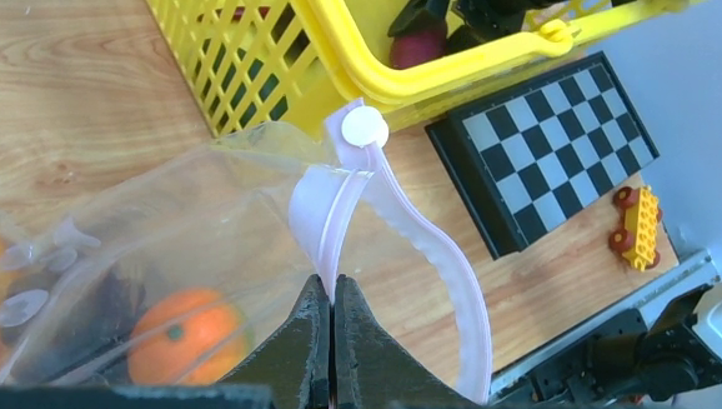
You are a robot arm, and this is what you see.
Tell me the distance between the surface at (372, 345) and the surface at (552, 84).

Best guess: 61.5cm.

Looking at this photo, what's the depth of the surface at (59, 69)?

It's 40.2cm away.

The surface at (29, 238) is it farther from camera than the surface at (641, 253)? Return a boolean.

False

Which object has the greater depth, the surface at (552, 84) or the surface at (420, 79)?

I'd go with the surface at (552, 84).

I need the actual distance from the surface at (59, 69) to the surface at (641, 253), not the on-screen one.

That's roughly 63.3cm.

